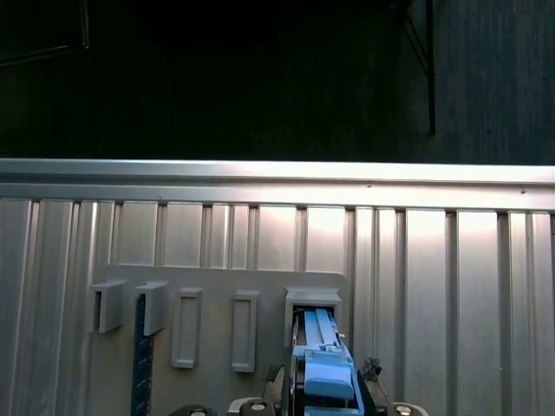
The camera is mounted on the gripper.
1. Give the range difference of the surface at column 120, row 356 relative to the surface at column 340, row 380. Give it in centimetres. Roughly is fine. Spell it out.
Eighteen centimetres
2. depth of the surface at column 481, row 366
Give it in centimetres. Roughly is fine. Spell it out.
Twenty-seven centimetres
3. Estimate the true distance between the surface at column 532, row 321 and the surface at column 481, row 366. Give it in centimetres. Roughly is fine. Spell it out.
Five centimetres
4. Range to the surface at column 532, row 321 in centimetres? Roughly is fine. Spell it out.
Twenty-seven centimetres
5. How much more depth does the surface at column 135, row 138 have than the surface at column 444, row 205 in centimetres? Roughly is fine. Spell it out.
Eighty-five centimetres
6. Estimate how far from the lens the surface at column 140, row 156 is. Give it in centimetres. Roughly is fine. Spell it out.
One hundred eleven centimetres
